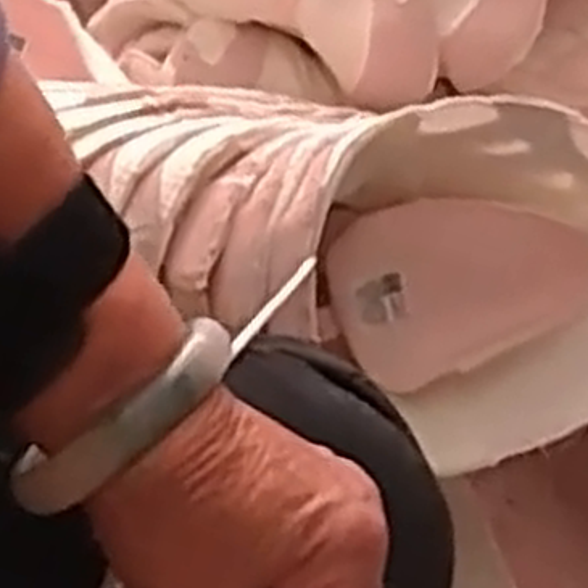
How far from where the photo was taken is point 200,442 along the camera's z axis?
319mm

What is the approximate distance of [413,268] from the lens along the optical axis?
59.2cm

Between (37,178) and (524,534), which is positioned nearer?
(37,178)

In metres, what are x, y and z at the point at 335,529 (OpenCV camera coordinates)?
(0.011, 0.059, 0.328)

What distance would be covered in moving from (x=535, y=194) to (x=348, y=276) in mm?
93

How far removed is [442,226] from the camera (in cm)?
58.8

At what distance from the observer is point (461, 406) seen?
583mm

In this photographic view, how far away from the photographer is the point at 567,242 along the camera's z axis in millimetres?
583

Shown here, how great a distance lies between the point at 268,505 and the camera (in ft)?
1.06

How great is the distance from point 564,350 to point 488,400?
42 mm

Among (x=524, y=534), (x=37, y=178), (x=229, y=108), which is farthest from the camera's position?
(x=524, y=534)

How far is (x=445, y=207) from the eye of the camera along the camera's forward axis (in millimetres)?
586

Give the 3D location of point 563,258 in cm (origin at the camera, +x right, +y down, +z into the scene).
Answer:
(12.3, -1.6, 58.5)

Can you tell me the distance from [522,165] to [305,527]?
0.28 m

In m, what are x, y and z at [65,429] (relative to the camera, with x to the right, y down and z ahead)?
(-0.055, 0.032, 0.314)

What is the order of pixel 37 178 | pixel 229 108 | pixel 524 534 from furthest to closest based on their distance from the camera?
pixel 524 534
pixel 229 108
pixel 37 178

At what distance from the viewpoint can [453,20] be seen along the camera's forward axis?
0.68 m

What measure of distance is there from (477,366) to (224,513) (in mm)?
293

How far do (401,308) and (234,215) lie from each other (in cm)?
9.4

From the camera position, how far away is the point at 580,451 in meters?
0.79

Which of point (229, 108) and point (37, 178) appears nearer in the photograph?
point (37, 178)

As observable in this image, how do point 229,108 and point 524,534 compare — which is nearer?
point 229,108

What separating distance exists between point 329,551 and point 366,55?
1.370ft
